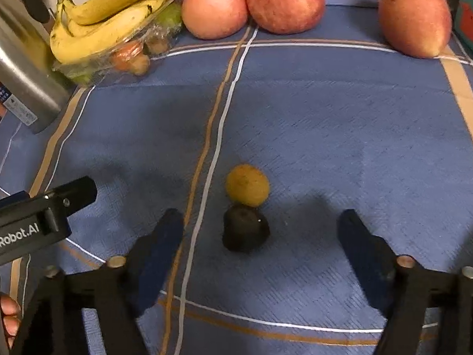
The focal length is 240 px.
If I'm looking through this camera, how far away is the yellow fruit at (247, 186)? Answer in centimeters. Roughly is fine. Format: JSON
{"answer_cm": 14}
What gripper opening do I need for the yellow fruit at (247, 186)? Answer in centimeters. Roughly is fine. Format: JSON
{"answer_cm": 3}
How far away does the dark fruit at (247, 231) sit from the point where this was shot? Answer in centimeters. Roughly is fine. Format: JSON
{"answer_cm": 13}
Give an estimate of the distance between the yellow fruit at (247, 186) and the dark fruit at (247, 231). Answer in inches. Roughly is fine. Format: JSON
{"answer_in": 1}
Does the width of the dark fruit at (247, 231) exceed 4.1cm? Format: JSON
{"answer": false}
